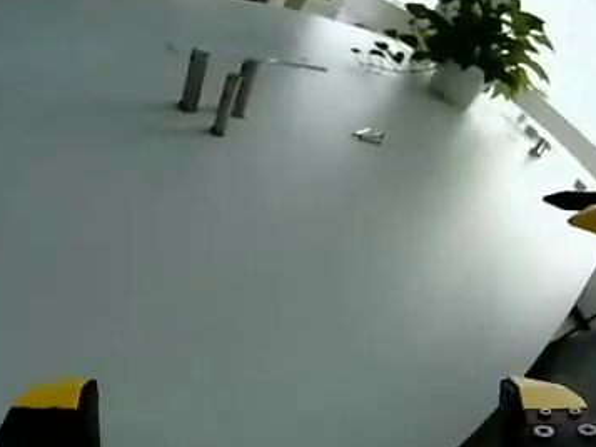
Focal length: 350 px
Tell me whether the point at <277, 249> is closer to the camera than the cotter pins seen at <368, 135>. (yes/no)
yes
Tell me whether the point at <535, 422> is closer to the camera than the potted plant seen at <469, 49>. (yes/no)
yes
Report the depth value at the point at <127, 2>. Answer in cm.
It's roughly 62.1 cm from the lens.
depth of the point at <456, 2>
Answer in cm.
About 75.7 cm from the camera.
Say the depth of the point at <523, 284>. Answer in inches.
13.9 in.
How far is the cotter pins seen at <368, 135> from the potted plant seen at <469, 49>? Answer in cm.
About 50.8 cm apart.
